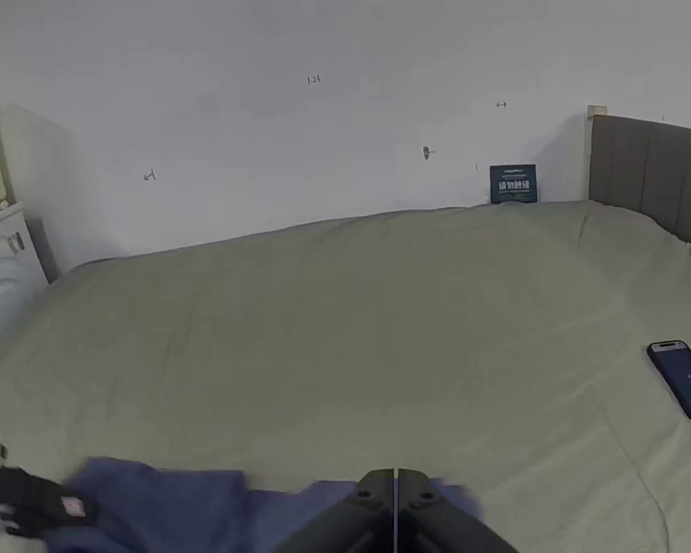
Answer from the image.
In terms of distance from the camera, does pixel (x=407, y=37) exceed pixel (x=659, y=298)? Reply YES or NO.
YES

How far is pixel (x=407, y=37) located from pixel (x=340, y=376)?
1.061 metres

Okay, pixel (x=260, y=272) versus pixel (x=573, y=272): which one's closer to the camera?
Pixel (x=573, y=272)

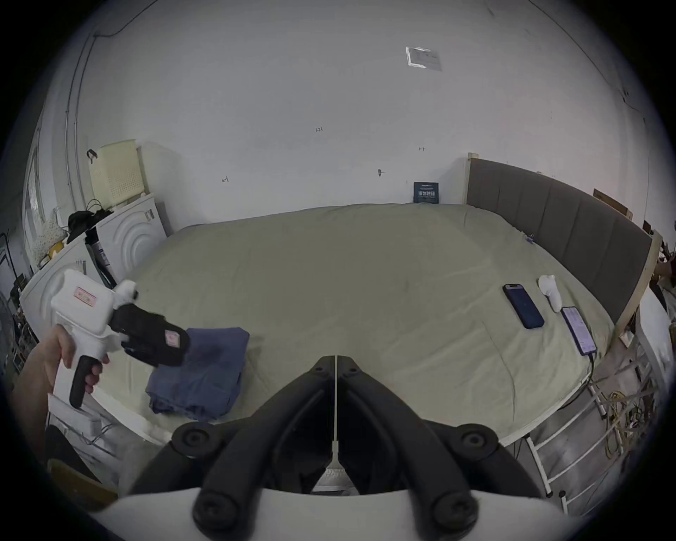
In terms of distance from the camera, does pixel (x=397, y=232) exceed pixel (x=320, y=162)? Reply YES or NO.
NO

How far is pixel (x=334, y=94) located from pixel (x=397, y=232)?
0.874 metres

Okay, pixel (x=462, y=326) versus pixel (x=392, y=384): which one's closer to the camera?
Pixel (x=392, y=384)

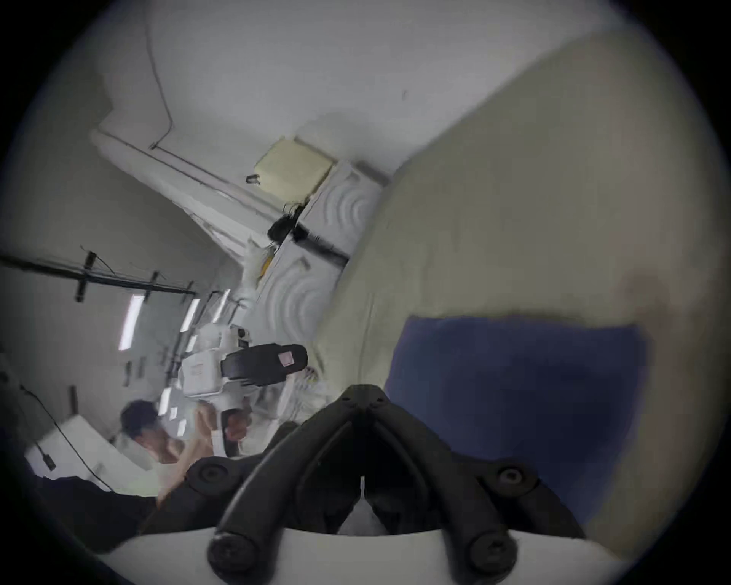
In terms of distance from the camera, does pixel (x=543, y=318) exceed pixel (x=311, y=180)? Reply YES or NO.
NO

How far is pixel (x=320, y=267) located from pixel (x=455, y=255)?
0.896 metres

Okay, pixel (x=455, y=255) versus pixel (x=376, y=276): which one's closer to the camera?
Pixel (x=455, y=255)

